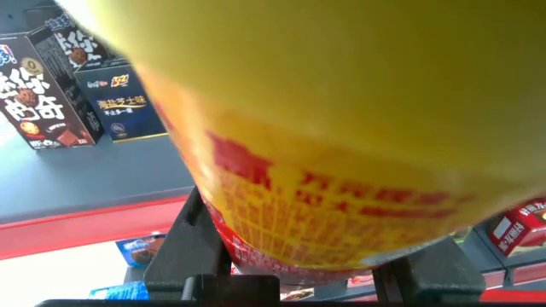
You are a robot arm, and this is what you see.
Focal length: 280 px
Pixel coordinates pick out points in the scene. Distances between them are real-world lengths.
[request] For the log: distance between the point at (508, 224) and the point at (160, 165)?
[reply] 72.0 cm.
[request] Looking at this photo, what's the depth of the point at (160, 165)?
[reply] 34.0 cm.
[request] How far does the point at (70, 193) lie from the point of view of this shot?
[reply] 31.5 cm.
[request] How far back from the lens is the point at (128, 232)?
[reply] 30.6 cm.
